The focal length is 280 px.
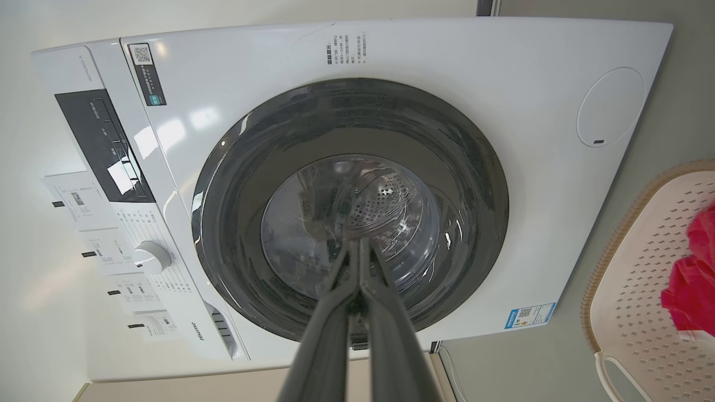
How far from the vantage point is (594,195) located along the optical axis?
499mm

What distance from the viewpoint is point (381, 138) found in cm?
38.4

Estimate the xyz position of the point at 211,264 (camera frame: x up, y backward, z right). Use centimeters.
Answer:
(-7.3, -48.0, -25.2)

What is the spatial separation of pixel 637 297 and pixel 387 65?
0.515 m

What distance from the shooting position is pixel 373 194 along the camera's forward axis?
1.659 feet

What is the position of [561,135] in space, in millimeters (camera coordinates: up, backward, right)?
(140, -432, 332)

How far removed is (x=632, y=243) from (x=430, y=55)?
377 millimetres

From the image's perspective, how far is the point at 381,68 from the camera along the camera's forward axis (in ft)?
1.162

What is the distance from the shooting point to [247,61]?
339 millimetres

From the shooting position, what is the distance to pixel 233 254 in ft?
1.555

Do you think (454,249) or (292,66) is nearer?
(292,66)

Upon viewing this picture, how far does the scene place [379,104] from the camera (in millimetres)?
352

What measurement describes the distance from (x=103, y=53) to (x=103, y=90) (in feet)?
0.159

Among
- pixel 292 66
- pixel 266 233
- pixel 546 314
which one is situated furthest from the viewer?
pixel 546 314

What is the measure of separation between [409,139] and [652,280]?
1.391 ft

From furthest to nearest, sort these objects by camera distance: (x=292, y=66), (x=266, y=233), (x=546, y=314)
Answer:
(x=546, y=314) → (x=266, y=233) → (x=292, y=66)

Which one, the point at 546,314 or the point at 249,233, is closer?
the point at 249,233

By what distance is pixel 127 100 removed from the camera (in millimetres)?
363

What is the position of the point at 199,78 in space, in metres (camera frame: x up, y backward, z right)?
(0.185, -0.347, -0.200)

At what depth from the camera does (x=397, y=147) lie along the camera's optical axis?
15.51 inches

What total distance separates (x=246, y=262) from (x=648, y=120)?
0.728 metres

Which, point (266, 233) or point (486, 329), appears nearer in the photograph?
point (266, 233)

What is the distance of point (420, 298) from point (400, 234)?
0.140 m
